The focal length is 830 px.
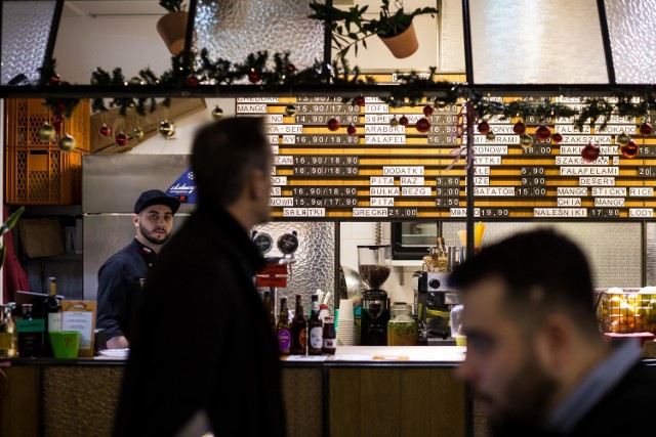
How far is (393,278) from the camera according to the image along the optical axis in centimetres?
767

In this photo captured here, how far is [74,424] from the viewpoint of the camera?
4234 mm

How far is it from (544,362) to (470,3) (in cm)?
374

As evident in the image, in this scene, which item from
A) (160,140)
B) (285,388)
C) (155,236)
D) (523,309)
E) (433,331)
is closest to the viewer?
(523,309)

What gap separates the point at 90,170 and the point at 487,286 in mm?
6220

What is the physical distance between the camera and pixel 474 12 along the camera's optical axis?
14.8 feet

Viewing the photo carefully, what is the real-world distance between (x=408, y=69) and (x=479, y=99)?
698 mm

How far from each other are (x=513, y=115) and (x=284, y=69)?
4.17 feet

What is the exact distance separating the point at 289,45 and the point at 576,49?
151cm

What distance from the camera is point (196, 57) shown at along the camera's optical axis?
4.35 m

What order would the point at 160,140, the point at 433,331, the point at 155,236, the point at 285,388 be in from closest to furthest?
1. the point at 285,388
2. the point at 155,236
3. the point at 433,331
4. the point at 160,140

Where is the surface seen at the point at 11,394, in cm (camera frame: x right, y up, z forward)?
(-161, -90, 425)

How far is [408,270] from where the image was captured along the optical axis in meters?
7.67

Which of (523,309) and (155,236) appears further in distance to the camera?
(155,236)

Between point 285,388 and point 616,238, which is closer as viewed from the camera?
point 285,388

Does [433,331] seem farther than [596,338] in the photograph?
Yes

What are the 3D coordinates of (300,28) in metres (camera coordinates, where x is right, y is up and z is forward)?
(-0.14, 1.01, 4.41)

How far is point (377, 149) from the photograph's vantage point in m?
7.08

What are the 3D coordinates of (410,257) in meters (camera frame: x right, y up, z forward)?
(0.74, -0.35, 7.52)

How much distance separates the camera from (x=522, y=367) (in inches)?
43.2

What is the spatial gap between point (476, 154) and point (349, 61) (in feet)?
9.82

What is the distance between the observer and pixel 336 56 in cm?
439

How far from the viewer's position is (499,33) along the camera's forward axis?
4.46m
